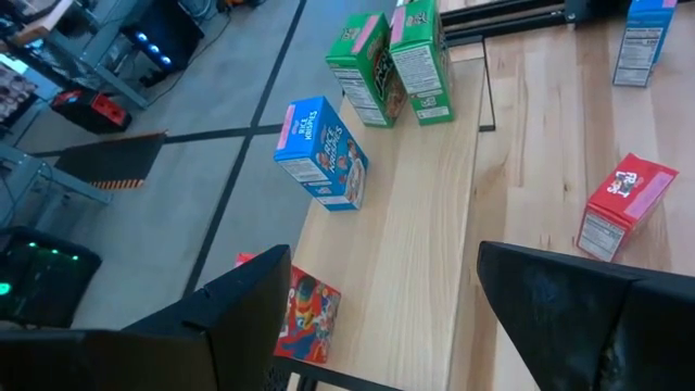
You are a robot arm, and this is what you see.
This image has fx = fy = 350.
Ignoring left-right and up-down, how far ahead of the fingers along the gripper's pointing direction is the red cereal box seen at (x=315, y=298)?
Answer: ~0.185 metres
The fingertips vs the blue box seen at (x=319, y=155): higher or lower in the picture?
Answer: lower
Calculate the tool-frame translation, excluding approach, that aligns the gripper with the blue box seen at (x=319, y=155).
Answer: 0.042 metres left, 0.022 metres down
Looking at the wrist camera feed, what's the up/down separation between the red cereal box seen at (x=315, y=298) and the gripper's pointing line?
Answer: 0.147 metres down
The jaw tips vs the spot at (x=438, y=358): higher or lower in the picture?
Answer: higher
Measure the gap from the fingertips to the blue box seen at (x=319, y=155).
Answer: ~0.245 metres
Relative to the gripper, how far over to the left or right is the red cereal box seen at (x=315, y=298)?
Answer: 0.045 metres left
